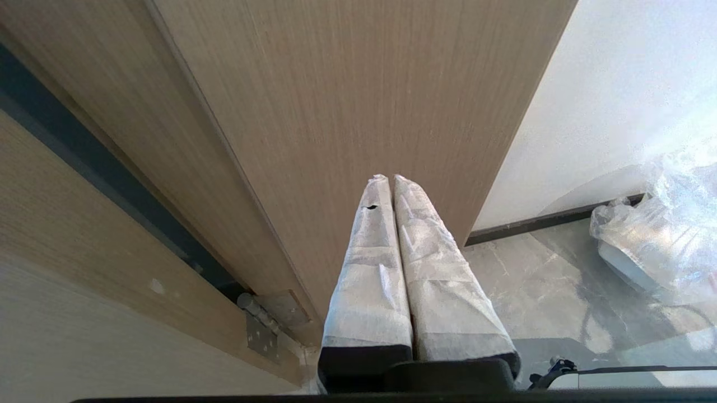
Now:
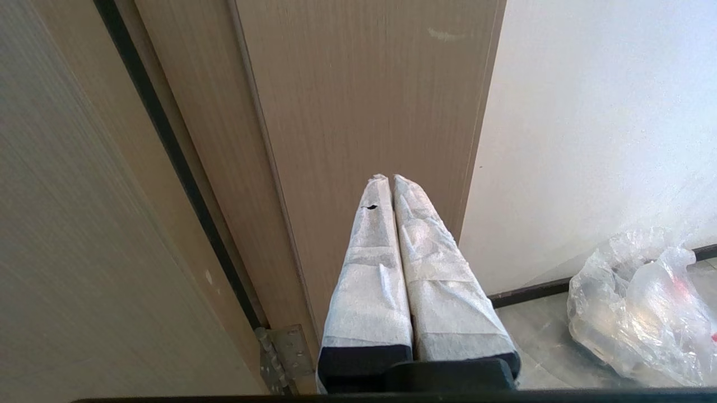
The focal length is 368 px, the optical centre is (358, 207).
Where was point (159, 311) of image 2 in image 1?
[96, 341]
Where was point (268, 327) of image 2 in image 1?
[253, 293]
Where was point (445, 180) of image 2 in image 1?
[477, 145]
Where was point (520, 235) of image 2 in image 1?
[538, 163]
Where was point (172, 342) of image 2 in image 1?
[129, 358]
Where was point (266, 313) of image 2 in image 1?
[249, 283]
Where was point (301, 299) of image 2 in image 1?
[288, 269]
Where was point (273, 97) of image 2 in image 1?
[198, 43]
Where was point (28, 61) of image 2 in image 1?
out of view
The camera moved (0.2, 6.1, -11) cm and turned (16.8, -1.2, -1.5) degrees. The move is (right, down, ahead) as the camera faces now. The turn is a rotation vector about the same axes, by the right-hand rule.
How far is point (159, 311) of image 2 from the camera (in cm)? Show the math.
Same point in image 1: (96, 341)
Lens distortion: small
Corrected for the turn = (96, 341) rotated by (-16.8, 1.2, 1.5) degrees = (59, 470)
Parallax in y = 470 - 311 = 159 px
Pixels from centre = 470 - 207 = 263 px
Depth = (focal length · move down - pixels from centre · move ahead) / parallax = (368 · 6.1 - 263 · (-11)) / 159 = (2244.8 - (-2893)) / 159 = 5137.8 / 159 = 32.3 cm
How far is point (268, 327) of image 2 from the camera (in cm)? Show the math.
Same point in image 1: (253, 293)
Lens distortion: small
Corrected for the turn = (253, 293) rotated by (-16.8, 1.2, 1.5) degrees = (245, 415)
Parallax in y = 415 - 327 = 88 px
Pixels from centre = 415 - 207 = 208 px
Depth = (focal length · move down - pixels from centre · move ahead) / parallax = (368 · 6.1 - 208 · (-11)) / 88 = (2244.8 - (-2288)) / 88 = 4532.8 / 88 = 51.5 cm
